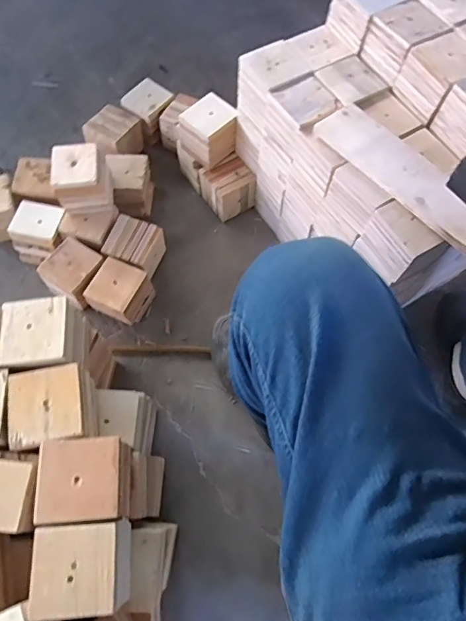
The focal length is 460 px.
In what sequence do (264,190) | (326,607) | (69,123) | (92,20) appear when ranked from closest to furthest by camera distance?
(326,607)
(264,190)
(69,123)
(92,20)

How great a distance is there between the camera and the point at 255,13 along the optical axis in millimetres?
1313

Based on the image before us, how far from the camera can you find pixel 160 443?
825 mm

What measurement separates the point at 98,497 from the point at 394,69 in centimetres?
78.3

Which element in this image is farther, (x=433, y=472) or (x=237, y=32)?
(x=237, y=32)

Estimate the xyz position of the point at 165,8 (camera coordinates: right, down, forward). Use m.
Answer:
(-0.197, -0.886, 1.345)

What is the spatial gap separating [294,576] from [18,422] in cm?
38.6

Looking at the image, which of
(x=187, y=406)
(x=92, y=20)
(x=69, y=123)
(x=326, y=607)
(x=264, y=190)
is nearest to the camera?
(x=326, y=607)

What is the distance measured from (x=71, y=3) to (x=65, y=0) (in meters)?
0.021

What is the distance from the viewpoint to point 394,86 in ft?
2.531

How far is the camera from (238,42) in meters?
1.285

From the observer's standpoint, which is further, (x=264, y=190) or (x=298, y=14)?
(x=298, y=14)

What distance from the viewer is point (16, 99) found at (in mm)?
1196

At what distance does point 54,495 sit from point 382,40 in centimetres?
82.7

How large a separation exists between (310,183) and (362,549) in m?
0.608

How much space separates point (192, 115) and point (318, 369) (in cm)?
71.5

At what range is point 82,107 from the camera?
3.883 feet

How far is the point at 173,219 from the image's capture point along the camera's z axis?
103.4cm

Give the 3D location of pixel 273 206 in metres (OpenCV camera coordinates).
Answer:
(0.083, -0.216, 0.950)

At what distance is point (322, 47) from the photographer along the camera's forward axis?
81.8cm

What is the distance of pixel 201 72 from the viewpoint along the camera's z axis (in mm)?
1231

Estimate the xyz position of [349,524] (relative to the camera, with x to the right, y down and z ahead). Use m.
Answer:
(0.087, 0.159, 0.340)

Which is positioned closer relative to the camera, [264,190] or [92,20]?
[264,190]
